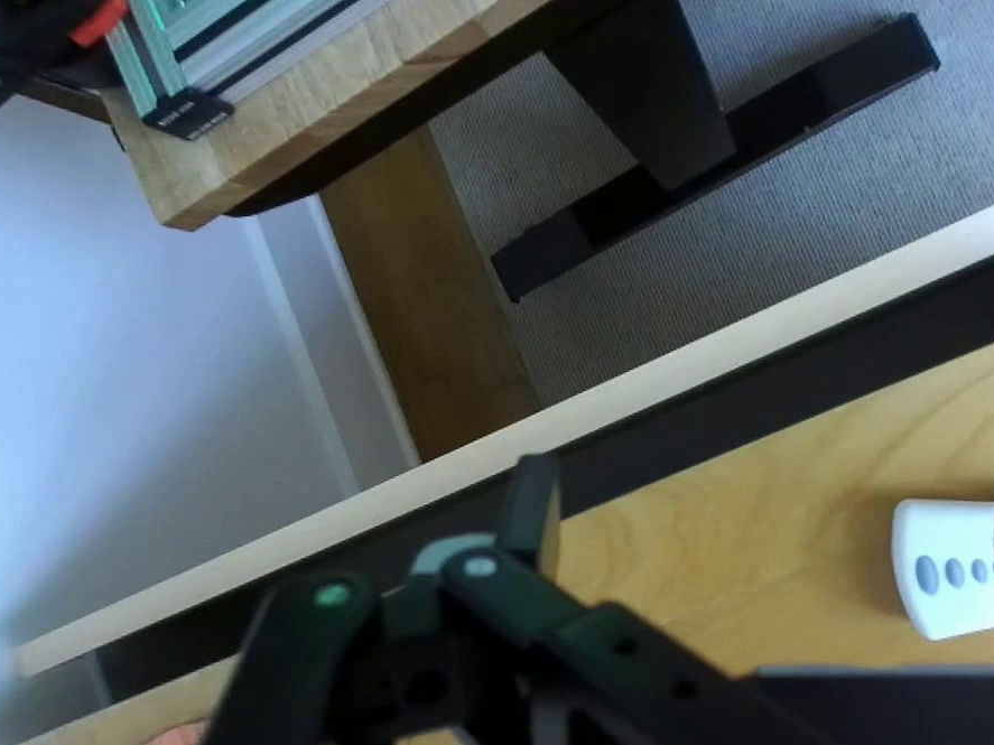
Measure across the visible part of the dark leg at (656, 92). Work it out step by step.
Physical size ~ 9.7 cm
Edge pixels: (604, 122), (703, 65)
Size in pixels = sqrt((703 - 604)**2 + (122 - 65)**2) = 114 px
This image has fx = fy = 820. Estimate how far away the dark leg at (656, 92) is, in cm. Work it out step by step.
Distance from the camera = focal length * physical size / size in pixels = 820 * 9.7 / 114 = 69.8 cm
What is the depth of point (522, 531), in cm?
12.9
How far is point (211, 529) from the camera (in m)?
0.868
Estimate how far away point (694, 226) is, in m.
1.165
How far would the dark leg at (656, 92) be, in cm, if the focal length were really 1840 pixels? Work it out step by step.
Distance from the camera = focal length * physical size / size in pixels = 1840 * 9.7 / 114 = 156.6 cm
